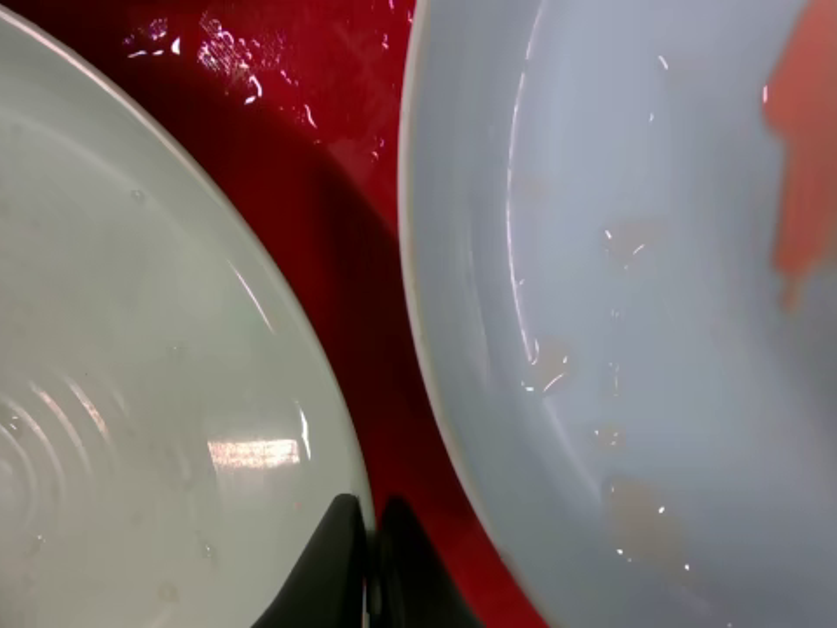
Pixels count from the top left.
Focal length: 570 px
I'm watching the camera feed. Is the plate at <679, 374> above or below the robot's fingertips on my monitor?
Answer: In the image, the plate at <679, 374> is above the robot's fingertips.
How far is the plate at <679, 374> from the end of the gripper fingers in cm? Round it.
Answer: The gap is 5 cm.
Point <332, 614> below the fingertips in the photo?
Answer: Yes.
